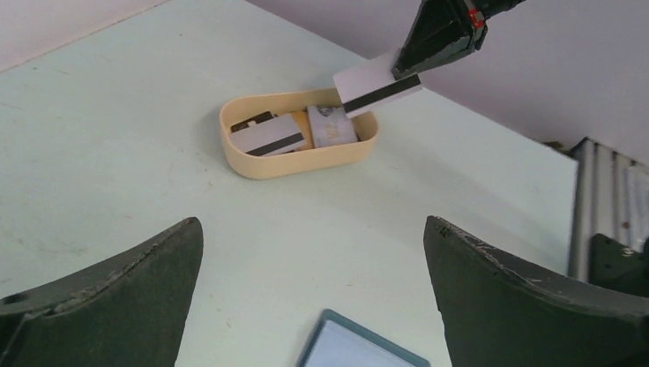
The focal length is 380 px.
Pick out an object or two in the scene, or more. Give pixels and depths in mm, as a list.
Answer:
- beige oval tray [294, 165]: 425 mm

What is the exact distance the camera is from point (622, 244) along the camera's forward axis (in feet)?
1.59

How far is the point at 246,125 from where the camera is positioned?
45.7 cm

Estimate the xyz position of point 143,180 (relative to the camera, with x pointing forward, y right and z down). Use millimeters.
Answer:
(401, -195, -3)

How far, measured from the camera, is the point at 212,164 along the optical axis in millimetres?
434

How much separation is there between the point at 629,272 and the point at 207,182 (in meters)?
0.46

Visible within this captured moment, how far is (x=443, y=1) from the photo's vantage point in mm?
380

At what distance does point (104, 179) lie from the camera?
392 millimetres

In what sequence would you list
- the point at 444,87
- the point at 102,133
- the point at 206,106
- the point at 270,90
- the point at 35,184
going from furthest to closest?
1. the point at 444,87
2. the point at 270,90
3. the point at 206,106
4. the point at 102,133
5. the point at 35,184

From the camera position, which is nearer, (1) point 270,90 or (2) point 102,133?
(2) point 102,133

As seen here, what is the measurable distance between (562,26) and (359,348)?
1.722 feet

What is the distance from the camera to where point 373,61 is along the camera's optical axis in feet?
1.38

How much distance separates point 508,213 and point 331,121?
252mm

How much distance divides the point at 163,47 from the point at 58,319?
1.860 feet

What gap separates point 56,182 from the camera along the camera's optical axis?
37.8cm

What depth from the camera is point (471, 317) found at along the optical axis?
0.10 meters

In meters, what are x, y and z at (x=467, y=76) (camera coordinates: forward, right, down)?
(0.650, 0.245, -0.184)

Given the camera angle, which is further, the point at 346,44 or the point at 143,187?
the point at 346,44
